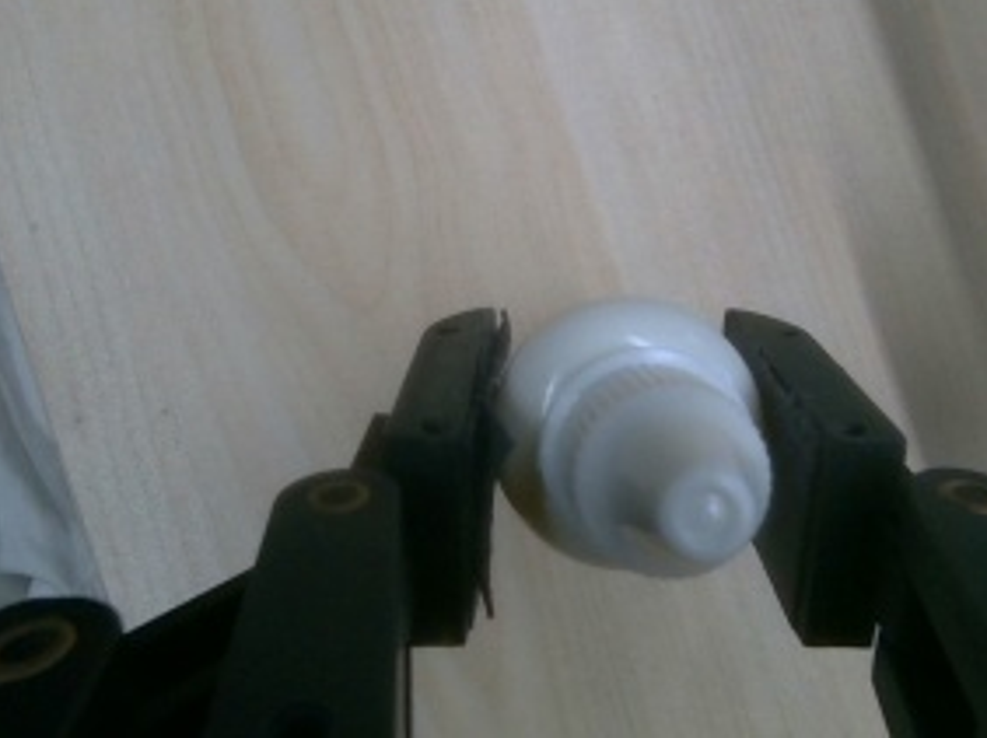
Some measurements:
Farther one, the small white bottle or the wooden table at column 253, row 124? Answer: The wooden table.
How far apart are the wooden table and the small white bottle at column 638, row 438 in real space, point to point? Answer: Around 10.6 cm.
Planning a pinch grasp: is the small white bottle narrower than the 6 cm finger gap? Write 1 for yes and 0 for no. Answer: 1
